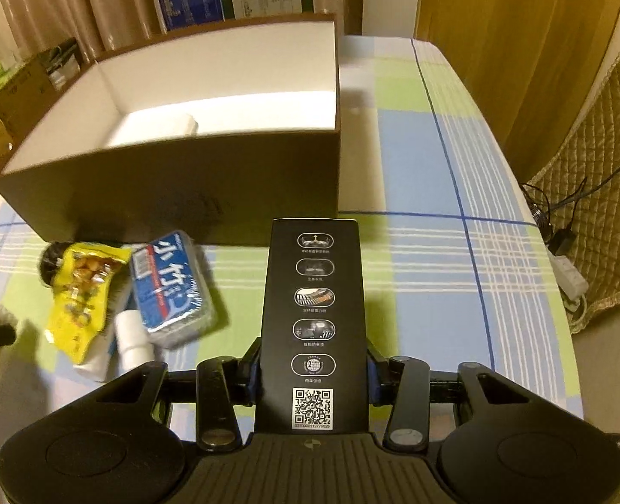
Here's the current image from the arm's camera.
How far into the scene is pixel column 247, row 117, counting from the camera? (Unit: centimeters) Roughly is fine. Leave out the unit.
37

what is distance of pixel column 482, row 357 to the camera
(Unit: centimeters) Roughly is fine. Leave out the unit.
21

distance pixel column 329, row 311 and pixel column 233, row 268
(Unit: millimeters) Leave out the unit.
158

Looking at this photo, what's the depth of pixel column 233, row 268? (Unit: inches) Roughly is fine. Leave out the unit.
10

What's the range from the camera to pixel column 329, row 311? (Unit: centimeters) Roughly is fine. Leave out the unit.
12

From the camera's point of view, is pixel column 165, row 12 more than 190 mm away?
Yes

